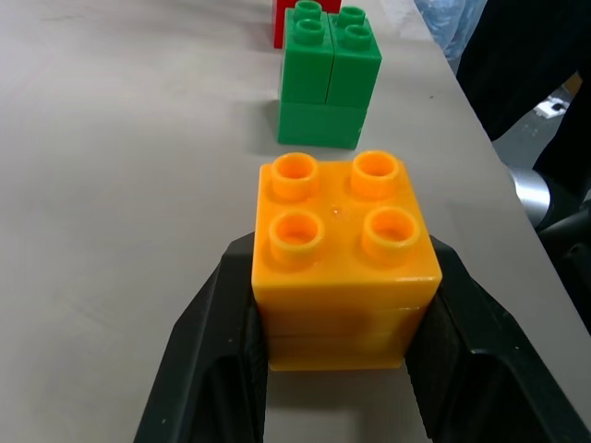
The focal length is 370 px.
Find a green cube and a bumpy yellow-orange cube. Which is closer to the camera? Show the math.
Green cube: at (357, 57), depth ≈ 11.7 cm
Bumpy yellow-orange cube: at (347, 272), depth ≈ 6.4 cm
Compare the depths: 6.4 < 11.7
Closer: bumpy yellow-orange cube
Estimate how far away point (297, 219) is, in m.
0.069
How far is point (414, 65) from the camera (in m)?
0.196
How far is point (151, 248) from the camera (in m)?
0.099
